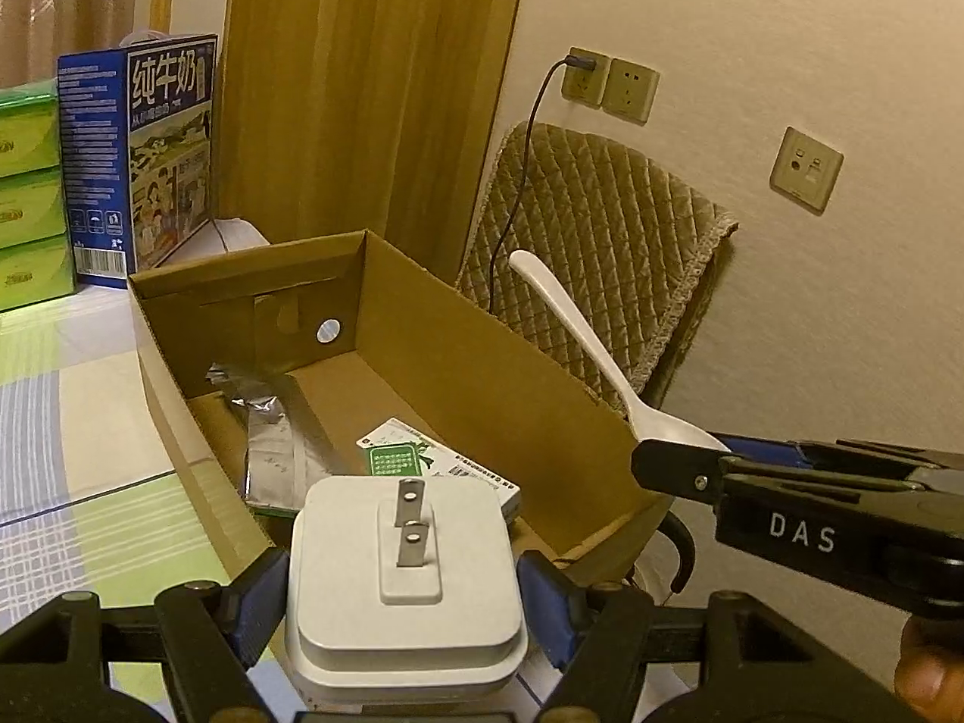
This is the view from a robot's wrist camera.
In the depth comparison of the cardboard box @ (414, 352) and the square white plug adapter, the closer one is the square white plug adapter.
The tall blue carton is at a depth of 47.6 cm.
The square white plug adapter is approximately 5.4 cm in width.
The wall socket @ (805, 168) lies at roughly 52.5 cm from the camera.
